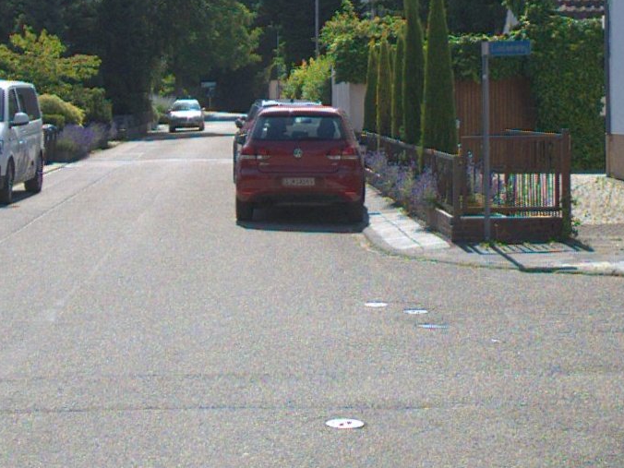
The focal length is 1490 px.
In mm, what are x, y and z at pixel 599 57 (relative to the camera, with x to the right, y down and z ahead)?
(5971, -3477, 30814)

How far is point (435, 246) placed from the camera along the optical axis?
54.0ft

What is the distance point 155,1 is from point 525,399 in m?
61.4

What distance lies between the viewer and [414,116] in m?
21.6

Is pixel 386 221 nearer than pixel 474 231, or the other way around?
pixel 474 231

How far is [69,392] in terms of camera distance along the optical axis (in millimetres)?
8244

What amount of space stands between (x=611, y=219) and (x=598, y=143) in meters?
12.8

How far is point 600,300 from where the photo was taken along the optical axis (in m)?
11.9

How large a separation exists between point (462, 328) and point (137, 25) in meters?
56.2

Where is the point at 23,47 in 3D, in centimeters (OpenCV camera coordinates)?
(-985, -605, 5047)

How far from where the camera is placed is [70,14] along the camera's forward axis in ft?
206

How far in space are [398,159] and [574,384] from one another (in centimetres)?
1521

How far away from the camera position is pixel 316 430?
718 cm

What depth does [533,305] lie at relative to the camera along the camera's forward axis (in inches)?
455

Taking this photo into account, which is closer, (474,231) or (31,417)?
(31,417)

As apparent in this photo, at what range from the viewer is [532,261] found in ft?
48.8

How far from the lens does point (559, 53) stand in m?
30.7

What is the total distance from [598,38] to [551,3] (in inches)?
49.0

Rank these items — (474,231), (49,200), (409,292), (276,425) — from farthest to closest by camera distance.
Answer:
(49,200) → (474,231) → (409,292) → (276,425)

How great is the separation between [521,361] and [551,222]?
7.90 metres

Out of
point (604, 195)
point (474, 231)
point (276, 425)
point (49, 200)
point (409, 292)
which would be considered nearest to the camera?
point (276, 425)

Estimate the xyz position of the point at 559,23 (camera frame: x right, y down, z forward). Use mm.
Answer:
(5159, -4174, 30839)
